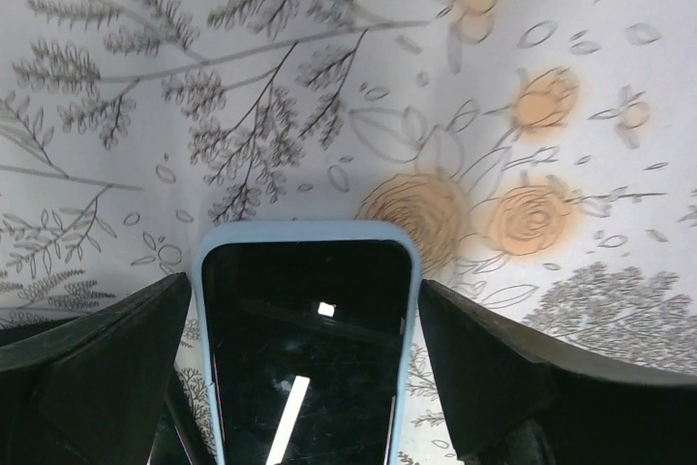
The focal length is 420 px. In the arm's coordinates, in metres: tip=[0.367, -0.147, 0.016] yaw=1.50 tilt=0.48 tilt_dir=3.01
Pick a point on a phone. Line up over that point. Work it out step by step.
Phone: at (307, 299)
Spot straight below the gripper: (298, 289)
Offset right in the picture ≈ 0.003 m
Offset up in the picture ≈ -0.001 m
Picture right, in the arm's axes = (cos(yaw), sin(yaw)) = (cos(1.50), sin(1.50)) = (0.071, 0.997)
Picture up, in the arm's axes = (-sin(yaw), cos(yaw)) = (-0.997, 0.071)
Move = offset right * picture right + offset up * picture up = 0.003 * (0.071, 0.997) + (-0.001) * (-0.997, 0.071) = (0.001, 0.003) m
Goal = tip + move = (0.367, -0.147) + (0.001, 0.003) = (0.368, -0.144) m
Length of the move = sqrt(0.001^2 + 0.003^2) = 0.003 m
Lined up to begin with (within 0.02 m)? 0.003 < 0.02, so yes
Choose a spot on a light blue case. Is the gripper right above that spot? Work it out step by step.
Light blue case: at (247, 232)
Spot straight below the gripper: (298, 289)
Offset right in the picture ≈ -0.018 m
Offset up in the picture ≈ 0.023 m
Picture right, in the arm's axes = (cos(yaw), sin(yaw)) = (cos(1.50), sin(1.50)) = (0.071, 0.997)
Picture up, in the arm's axes = (-sin(yaw), cos(yaw)) = (-0.997, 0.071)
Move = offset right * picture right + offset up * picture up = -0.018 * (0.071, 0.997) + 0.023 * (-0.997, 0.071) = (-0.024, -0.016) m
Goal = tip + move = (0.367, -0.147) + (-0.024, -0.016) = (0.343, -0.163) m
Length of the move = sqrt((-0.024)^2 + (-0.016)^2) = 0.029 m
Lined up (within 0.02 m)? 0.029 >= 0.02, so no
